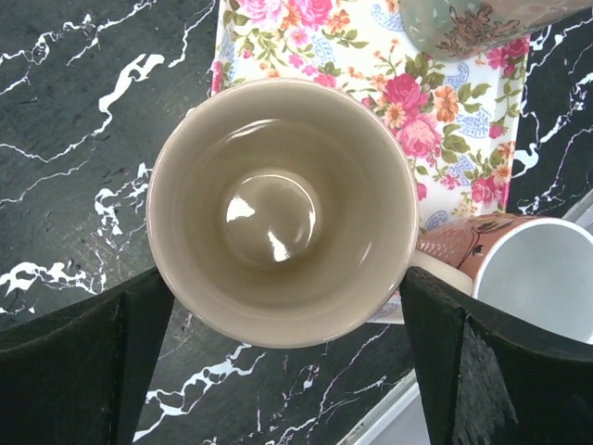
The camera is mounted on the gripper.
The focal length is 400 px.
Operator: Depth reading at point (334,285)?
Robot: about 5.5 inches
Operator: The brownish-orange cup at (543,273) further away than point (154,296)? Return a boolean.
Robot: true
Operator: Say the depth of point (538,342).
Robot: about 2.9 inches
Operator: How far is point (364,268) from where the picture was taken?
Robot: about 5.4 inches
